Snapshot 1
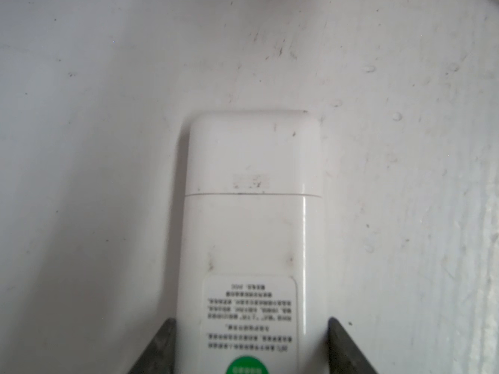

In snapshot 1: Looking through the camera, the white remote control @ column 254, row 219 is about 9.3 centimetres away.
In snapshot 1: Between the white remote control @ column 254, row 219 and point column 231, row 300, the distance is 2.7 centimetres.
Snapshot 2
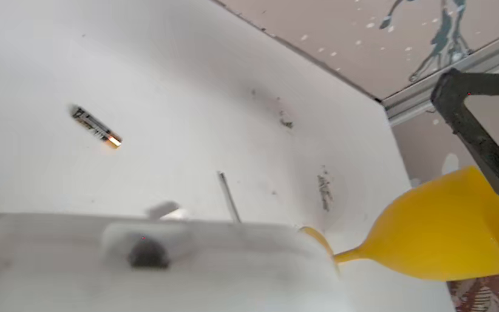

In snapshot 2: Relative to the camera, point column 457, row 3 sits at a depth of 71.4 centimetres.
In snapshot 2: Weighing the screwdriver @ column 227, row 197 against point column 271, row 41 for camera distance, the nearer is the screwdriver @ column 227, row 197.
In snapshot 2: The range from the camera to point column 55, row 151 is 27.7 centimetres.
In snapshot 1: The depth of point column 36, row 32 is 15.5 centimetres.
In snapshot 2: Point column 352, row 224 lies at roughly 57.8 centimetres from the camera.
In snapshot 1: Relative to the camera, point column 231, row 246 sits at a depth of 9.1 centimetres.
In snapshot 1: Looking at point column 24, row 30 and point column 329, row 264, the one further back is point column 24, row 30.
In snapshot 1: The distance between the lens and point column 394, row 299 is 9.7 centimetres.
